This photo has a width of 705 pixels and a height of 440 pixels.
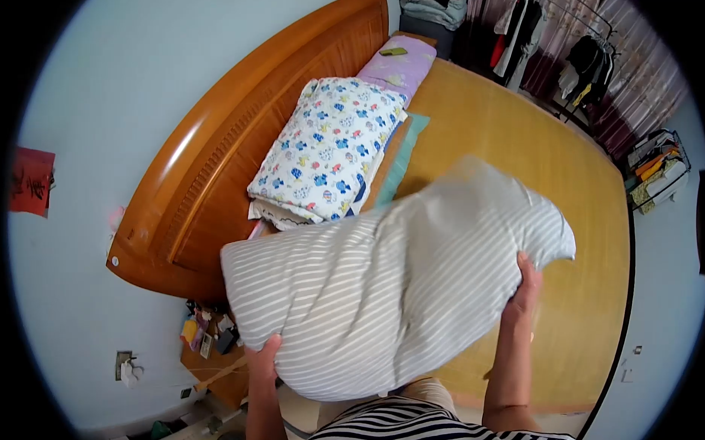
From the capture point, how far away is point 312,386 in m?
0.318

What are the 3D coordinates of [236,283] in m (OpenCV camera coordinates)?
(-0.197, 0.107, 0.349)

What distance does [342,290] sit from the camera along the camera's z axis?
36.9 cm

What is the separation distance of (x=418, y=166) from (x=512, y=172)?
0.499 meters

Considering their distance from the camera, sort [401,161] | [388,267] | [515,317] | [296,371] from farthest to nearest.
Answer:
1. [401,161]
2. [388,267]
3. [296,371]
4. [515,317]

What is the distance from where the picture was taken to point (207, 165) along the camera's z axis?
1.822 ft

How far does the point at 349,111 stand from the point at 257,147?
1.072 ft

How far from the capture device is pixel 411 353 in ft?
1.059

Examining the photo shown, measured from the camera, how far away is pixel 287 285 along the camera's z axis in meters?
0.350

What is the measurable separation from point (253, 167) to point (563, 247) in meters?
0.853

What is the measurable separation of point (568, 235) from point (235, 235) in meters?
0.982

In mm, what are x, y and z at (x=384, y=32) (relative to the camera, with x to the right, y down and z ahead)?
(183, -1185, 1090)

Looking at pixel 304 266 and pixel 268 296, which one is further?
pixel 304 266

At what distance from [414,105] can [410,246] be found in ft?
2.875

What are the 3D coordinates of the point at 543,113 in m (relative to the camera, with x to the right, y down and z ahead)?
(1.234, -0.708, 1.002)

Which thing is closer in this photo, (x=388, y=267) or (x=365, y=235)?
(x=388, y=267)

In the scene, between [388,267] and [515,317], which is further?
[388,267]

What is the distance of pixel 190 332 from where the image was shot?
2.298 feet

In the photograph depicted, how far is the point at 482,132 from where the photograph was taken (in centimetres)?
95.2

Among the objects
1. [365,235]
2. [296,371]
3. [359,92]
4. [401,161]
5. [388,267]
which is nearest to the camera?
[296,371]

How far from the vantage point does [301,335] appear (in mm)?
334

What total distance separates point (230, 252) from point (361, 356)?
0.307m

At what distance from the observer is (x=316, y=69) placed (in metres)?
0.800
